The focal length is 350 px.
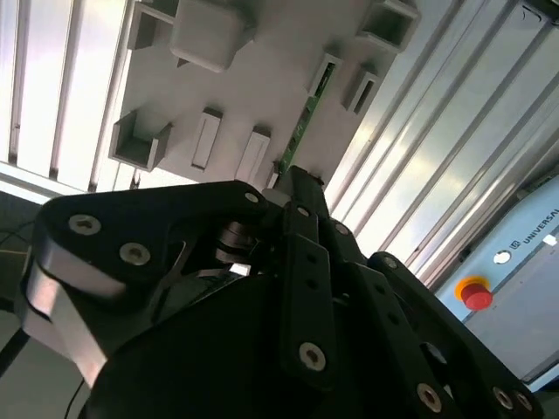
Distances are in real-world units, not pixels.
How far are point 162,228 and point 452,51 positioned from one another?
30.6 centimetres

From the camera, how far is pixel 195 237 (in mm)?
104

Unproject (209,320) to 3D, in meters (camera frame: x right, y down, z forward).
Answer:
(-0.014, 0.024, 0.072)

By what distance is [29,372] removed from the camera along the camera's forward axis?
4.131 feet

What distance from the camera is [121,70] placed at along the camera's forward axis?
11.87 inches

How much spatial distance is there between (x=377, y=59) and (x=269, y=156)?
0.13 metres

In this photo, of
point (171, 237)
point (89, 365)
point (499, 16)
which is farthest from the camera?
point (499, 16)

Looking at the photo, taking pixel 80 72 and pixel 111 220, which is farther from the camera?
pixel 80 72

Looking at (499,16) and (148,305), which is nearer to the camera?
(148,305)

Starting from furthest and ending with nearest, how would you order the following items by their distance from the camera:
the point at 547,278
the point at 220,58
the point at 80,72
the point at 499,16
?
the point at 547,278
the point at 80,72
the point at 499,16
the point at 220,58

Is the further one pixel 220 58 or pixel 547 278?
pixel 547 278

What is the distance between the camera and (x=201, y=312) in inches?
2.87

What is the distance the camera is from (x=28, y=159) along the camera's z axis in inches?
13.54

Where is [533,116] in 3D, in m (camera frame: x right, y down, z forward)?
(0.238, -0.085, 0.320)

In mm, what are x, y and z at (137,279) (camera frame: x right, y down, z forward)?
(-28, 15, 69)

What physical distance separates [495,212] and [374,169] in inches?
5.73

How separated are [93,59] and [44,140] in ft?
0.33

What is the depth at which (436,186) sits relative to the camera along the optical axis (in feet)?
1.17

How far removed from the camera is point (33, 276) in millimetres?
75

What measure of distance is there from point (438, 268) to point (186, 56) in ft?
1.22

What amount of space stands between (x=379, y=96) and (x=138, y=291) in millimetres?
294

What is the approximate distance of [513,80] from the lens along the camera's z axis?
0.30 metres

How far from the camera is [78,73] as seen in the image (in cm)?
30.3
